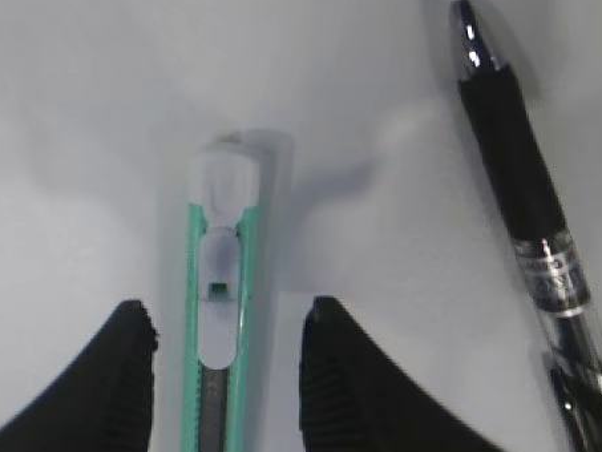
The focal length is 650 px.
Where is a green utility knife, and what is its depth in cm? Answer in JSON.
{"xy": [225, 173], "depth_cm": 14.9}
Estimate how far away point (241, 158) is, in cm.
14.9
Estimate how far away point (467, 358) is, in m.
0.159
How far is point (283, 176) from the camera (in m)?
0.150
